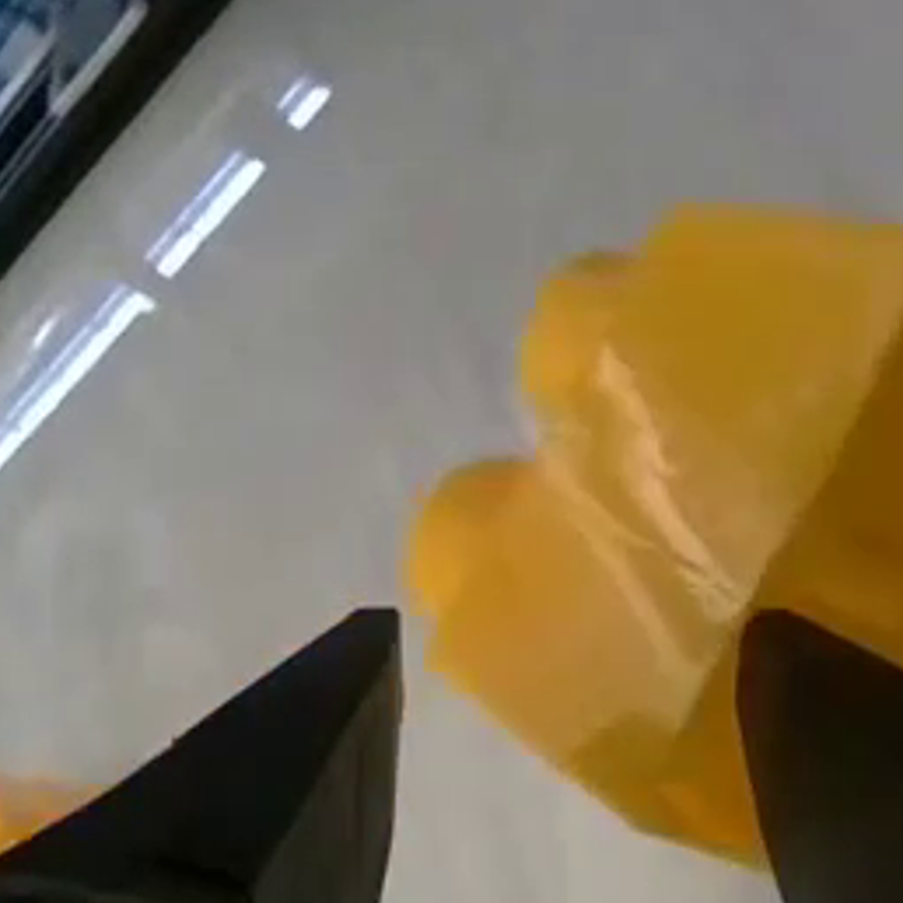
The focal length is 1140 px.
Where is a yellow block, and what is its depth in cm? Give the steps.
Pixel: (775, 498)
Endpoints: (570, 774), (875, 226)
Size in the image = sqrt((875 - 570)^2 + (774 - 226)^2) = 627 px
Physical size ≈ 6.3 cm
Depth = focal length * physical size / size in the image = 1140 * 6.3 / 627 = 11.5 cm
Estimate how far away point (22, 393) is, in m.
0.352
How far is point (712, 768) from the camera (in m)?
0.111
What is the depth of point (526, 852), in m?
0.151
